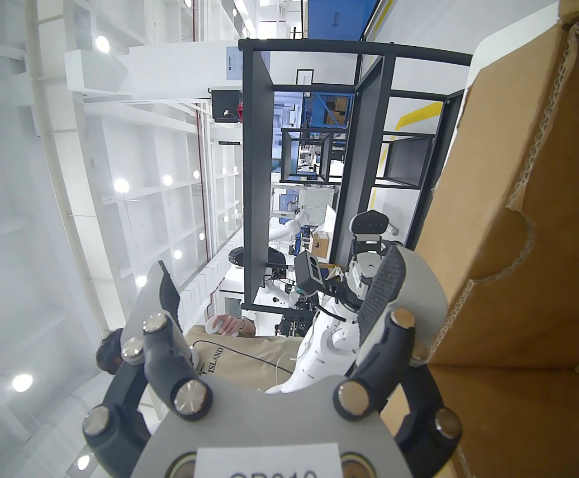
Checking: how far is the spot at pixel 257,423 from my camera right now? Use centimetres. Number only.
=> 5.5
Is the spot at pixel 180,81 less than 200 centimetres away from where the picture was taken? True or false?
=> false
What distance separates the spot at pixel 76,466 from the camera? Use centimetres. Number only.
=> 285.6
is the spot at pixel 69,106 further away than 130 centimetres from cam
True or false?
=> true
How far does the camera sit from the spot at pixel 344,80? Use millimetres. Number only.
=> 3086
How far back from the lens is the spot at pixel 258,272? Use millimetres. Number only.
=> 815
